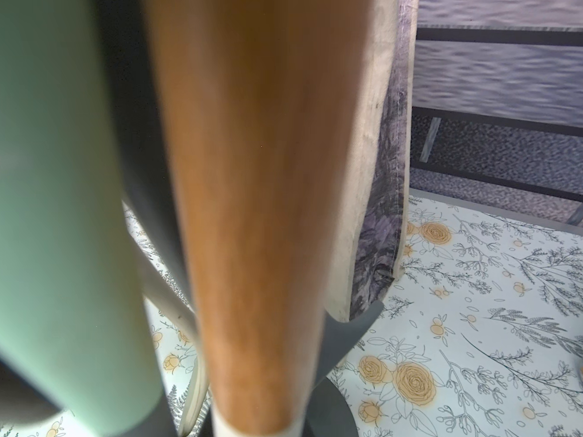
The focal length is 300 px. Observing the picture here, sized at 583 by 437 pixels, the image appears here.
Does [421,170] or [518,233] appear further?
[421,170]

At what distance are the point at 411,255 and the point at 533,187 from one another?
209mm

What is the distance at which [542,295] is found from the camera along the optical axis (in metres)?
0.394

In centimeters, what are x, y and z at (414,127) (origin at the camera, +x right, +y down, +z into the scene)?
(18.4, -13.0, 49.2)

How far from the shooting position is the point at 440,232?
0.460 meters

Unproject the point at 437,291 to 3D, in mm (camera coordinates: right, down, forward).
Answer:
(178, 85, 399)

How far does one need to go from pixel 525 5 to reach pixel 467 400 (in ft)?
1.299

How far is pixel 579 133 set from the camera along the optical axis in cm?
42.4

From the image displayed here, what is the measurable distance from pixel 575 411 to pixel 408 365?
143 mm

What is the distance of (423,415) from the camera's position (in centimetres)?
31.0

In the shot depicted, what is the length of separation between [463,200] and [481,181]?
0.036 metres

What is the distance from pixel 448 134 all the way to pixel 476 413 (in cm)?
33.9

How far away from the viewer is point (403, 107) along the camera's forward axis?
1.015 ft

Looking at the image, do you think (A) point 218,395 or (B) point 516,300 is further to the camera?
(B) point 516,300

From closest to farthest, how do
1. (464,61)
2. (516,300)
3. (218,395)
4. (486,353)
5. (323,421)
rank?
(218,395) → (323,421) → (486,353) → (516,300) → (464,61)

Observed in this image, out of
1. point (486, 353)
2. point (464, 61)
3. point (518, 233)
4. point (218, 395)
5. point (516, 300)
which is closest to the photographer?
point (218, 395)

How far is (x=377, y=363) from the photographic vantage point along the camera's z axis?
1.118 ft

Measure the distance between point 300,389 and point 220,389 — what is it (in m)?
0.017

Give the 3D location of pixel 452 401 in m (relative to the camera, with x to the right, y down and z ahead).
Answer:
(0.157, 0.170, 0.318)

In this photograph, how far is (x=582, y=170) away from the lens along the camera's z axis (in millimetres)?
448

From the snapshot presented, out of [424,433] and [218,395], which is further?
[424,433]

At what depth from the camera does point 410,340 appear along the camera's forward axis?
1.172 ft

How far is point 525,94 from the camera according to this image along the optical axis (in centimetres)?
41.7
